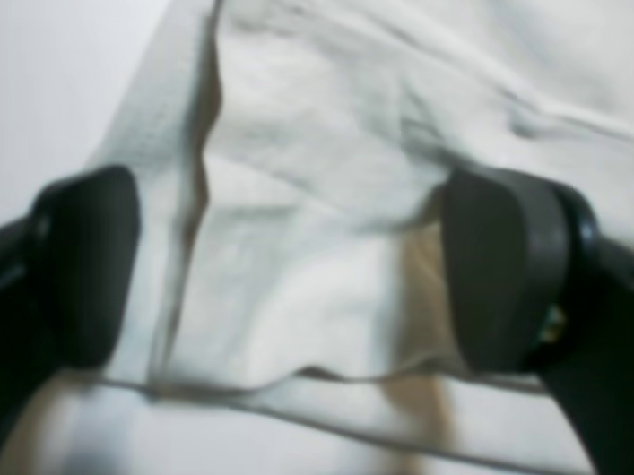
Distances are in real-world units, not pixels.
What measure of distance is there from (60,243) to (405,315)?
74mm

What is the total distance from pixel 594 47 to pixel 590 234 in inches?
2.97

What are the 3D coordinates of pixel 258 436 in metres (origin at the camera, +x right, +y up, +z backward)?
(-0.015, -0.052, -0.128)

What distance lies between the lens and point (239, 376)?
0.338 ft

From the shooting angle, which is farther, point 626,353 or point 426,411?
point 426,411

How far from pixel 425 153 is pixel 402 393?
0.188 feet

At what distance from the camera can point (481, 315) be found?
0.087m

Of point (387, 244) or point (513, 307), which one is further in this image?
point (387, 244)

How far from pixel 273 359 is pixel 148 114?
2.32 inches

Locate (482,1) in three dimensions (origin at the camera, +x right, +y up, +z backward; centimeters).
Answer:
(3.9, 5.6, -11.7)

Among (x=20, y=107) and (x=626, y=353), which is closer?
(x=626, y=353)

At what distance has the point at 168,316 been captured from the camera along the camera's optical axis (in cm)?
10.3

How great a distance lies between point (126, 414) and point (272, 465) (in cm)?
4.1

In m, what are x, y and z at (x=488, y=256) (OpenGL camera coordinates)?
(0.029, -0.003, -0.085)

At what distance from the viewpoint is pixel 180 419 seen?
0.123 metres

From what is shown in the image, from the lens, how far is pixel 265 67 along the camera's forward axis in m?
0.102

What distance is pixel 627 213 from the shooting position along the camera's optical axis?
12.7 centimetres

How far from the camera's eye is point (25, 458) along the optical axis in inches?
4.51

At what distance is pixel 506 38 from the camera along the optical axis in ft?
0.388

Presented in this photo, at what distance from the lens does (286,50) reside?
0.103 m

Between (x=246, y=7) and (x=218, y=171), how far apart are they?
0.035 m
